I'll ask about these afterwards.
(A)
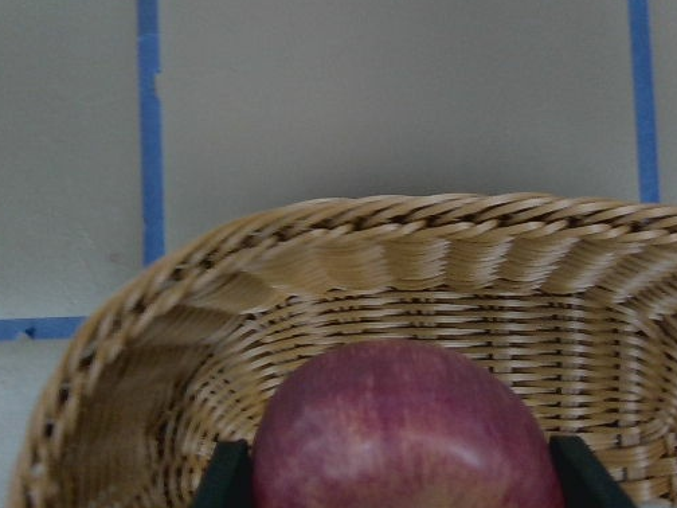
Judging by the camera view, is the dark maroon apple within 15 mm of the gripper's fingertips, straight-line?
No.
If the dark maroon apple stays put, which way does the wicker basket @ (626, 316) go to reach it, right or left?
Left.
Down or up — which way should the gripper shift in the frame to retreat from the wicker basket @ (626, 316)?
Down.
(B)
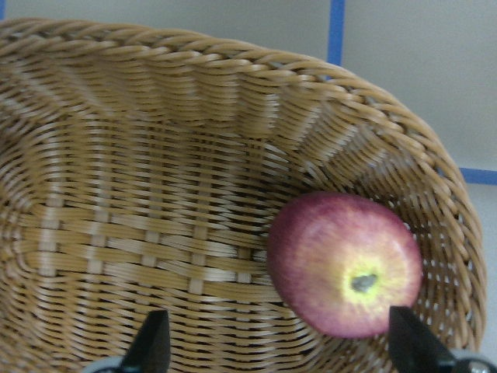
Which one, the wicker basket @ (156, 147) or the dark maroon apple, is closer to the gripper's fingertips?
The dark maroon apple.
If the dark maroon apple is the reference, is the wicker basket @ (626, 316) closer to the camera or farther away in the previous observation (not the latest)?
Farther.
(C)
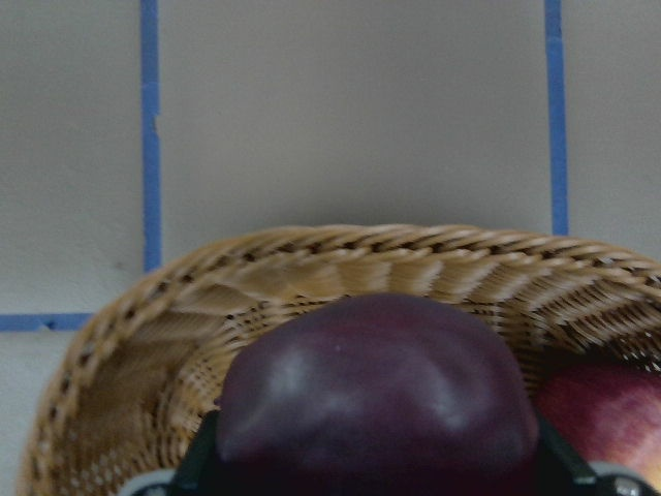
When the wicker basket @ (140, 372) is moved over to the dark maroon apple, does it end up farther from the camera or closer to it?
Closer.
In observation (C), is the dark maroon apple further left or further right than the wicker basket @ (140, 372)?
Right.
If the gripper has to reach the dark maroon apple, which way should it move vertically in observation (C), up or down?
Up.
